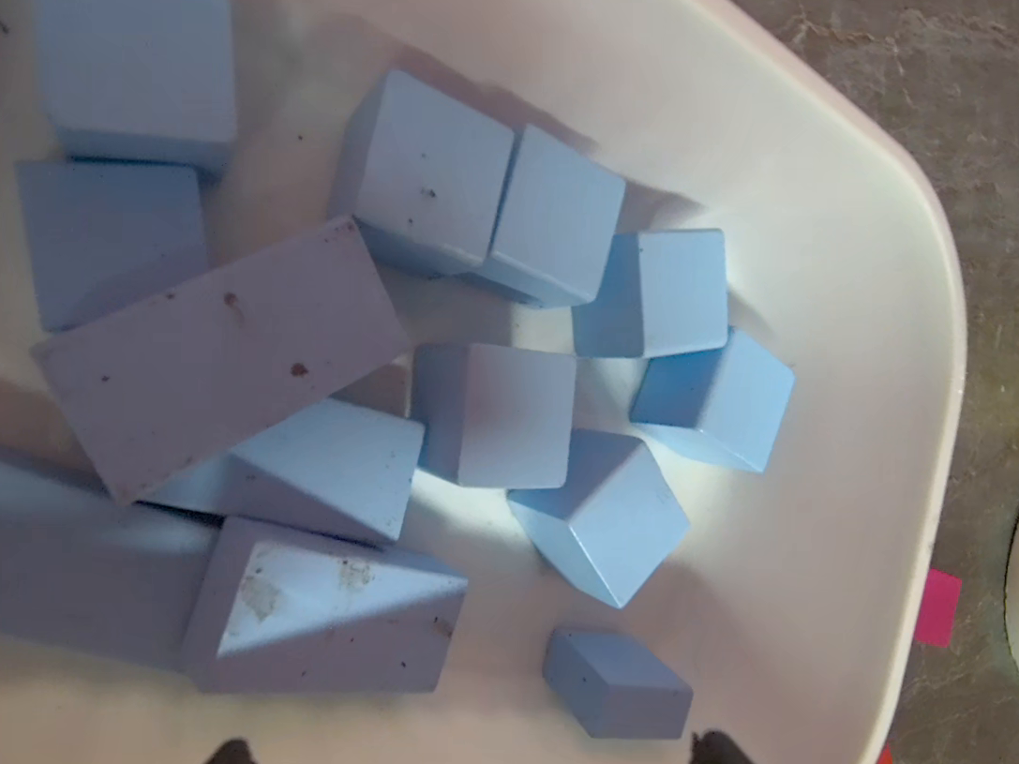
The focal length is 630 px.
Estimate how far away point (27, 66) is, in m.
0.122
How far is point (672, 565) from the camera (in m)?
0.207
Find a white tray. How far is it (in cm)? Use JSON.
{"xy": [936, 396], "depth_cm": 16.5}
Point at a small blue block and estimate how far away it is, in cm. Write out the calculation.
Pixel: (618, 683)
Endpoints: (545, 678), (693, 695)
Span in pixels = √((693 - 545)² + (695 - 678)²) = 149 px
True span ≈ 4.0 cm
Depth = focal length × true span / span in pixels = 630 × 4.0 / 149 = 16.9 cm
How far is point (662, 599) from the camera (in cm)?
20.5
